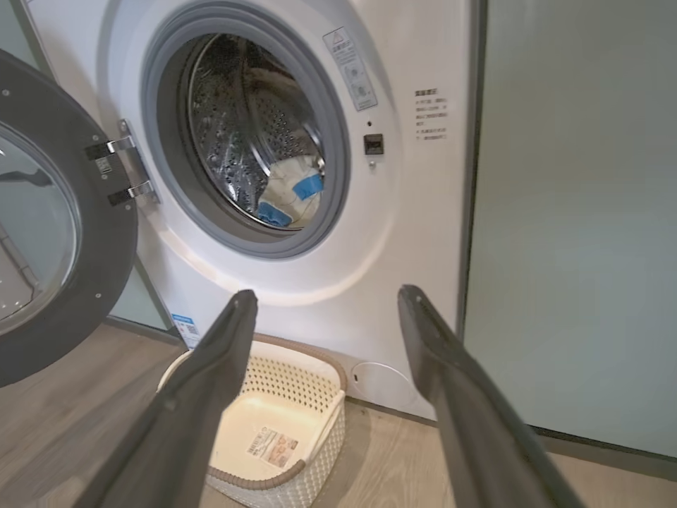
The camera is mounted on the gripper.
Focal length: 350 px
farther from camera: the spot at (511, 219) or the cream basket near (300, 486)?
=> That's the cream basket near (300, 486).
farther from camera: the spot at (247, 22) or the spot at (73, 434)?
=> That's the spot at (73, 434).
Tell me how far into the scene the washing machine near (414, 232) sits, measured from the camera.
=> That's 0.390 m.
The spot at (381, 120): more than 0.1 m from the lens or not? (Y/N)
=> Y
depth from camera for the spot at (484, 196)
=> It's 0.341 m away.
